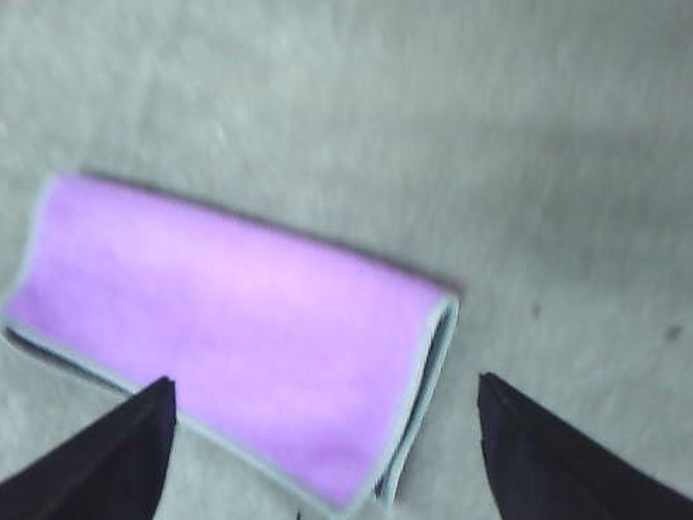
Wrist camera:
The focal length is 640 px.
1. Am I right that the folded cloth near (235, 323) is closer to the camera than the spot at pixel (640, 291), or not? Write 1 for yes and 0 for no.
0
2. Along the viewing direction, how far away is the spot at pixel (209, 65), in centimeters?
approximately 37 cm
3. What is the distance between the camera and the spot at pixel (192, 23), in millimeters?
approximately 381 mm
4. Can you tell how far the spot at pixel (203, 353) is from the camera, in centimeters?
approximately 34 cm
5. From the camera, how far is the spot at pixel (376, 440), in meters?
approximately 0.29 m
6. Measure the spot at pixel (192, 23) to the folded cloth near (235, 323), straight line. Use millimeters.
approximately 186 mm
